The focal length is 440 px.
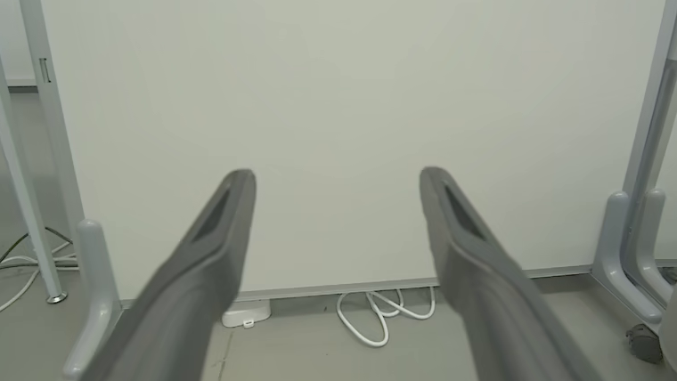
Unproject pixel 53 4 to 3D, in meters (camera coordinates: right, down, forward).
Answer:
(-0.403, -0.262, 0.589)

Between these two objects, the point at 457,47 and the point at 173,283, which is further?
the point at 457,47

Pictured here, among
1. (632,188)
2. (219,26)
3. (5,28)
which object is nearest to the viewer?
(219,26)

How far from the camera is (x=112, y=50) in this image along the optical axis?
2.042 feet

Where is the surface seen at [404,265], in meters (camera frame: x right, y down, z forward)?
(0.126, 0.141, 0.833)

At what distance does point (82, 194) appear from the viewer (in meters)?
0.72

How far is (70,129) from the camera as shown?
66.9 cm

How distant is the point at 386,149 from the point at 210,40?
1.069 ft

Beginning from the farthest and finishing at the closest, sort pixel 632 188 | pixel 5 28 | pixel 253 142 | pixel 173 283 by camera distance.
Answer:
pixel 5 28, pixel 632 188, pixel 253 142, pixel 173 283

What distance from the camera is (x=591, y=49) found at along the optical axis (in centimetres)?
67.9

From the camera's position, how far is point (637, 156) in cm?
77.5

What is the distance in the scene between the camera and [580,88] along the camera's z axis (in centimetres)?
70.7

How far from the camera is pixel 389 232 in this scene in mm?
798

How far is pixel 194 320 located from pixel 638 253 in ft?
3.30

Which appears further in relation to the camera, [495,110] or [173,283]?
[495,110]

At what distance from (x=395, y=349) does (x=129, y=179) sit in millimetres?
541

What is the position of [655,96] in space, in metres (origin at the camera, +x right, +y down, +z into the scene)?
(0.559, -0.165, 0.727)

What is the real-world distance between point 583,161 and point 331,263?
19.46 inches

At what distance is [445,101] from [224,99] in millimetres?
354

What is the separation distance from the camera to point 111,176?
0.71 meters

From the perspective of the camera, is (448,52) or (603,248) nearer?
(448,52)

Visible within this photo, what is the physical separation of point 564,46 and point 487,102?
0.496ft

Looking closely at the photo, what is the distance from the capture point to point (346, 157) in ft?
2.38
